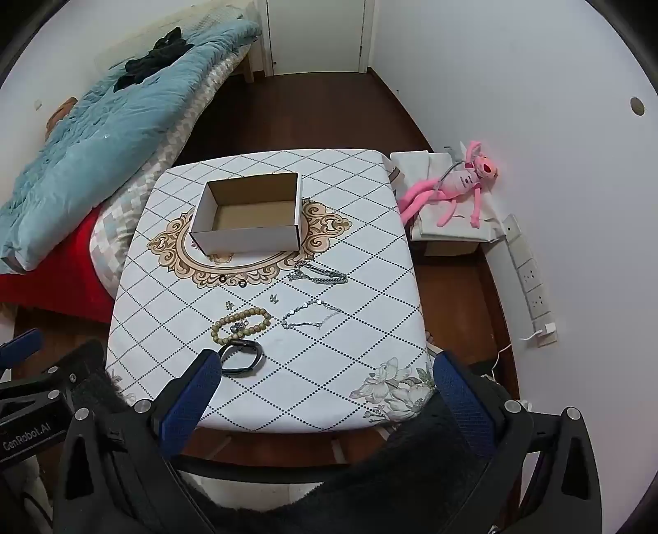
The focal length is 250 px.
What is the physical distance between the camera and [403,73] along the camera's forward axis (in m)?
1.157

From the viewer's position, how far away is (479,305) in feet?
2.770

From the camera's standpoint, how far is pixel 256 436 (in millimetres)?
662

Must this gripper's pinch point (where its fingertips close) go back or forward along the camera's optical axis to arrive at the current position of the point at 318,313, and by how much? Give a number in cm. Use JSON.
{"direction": "forward", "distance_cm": 24.8}

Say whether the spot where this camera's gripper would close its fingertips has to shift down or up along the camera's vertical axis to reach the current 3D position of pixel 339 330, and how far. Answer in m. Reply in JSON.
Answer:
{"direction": "down", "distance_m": 0.039}

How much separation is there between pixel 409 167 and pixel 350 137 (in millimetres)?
558

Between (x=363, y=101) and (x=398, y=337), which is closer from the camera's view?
(x=398, y=337)

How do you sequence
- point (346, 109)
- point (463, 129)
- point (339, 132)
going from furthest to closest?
point (346, 109), point (339, 132), point (463, 129)

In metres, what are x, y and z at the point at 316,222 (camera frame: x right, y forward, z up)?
(-0.018, 0.449, 0.103)

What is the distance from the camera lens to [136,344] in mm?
341

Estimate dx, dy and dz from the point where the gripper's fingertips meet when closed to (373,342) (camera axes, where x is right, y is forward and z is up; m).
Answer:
(0.067, 0.231, -0.055)

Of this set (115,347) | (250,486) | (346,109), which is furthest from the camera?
(346,109)

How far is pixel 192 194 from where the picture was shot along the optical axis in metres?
0.480

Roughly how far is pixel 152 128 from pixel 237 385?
2.236 ft

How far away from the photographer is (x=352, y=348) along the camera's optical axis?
0.356 metres

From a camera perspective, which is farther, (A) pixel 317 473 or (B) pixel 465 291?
(B) pixel 465 291

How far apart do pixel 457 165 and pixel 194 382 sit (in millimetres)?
986

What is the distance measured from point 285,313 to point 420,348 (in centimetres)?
21.0

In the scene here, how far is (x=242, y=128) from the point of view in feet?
4.236

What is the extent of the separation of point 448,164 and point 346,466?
1019mm

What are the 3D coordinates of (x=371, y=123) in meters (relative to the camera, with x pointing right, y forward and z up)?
(0.273, 1.324, 0.950)

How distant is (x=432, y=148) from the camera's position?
1.095 m

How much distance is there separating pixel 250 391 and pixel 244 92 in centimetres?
213.3

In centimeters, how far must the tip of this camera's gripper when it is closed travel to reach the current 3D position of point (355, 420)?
24.5

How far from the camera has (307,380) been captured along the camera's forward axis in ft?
1.100

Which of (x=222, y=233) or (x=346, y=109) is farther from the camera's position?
(x=346, y=109)

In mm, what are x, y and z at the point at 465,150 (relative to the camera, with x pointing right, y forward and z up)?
(534, 778, 495)
